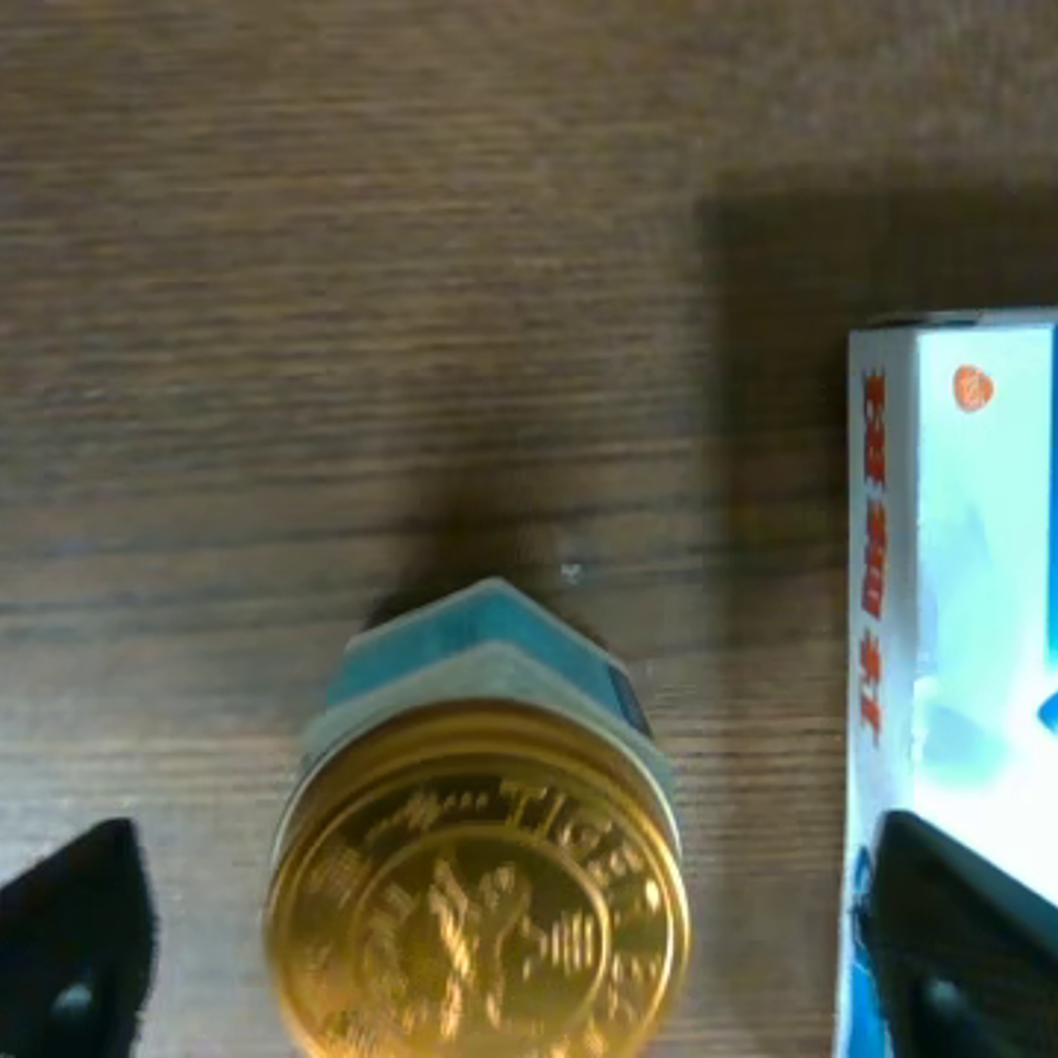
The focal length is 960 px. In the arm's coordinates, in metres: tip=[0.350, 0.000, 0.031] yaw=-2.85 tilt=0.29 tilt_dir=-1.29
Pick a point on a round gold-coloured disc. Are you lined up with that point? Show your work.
Round gold-coloured disc: at (477, 921)
Where the gripper would land: (509, 867)
Offset right in the image ≈ -0.002 m
Offset up in the image ≈ 0.001 m
Image right, in the arm's axes = (cos(yaw), sin(yaw)) = (cos(-2.85), sin(-2.85)) = (-0.958, -0.287)
Image up, in the arm's axes = (-sin(yaw), cos(yaw)) = (0.287, -0.958)
Move = offset right × image right + offset up × image up = -0.002 × (-0.958, -0.287) + 0.001 × (0.287, -0.958) = (0.002, 0.000) m
New position = tip + move = (0.350, 0.000) + (0.002, 0.000) = (0.352, 0.000) m
Length of the move = √(0.002² + 0.000²) = 0.002 m
Lined up (within 0.02 m)? 0.002 < 0.02, so yes
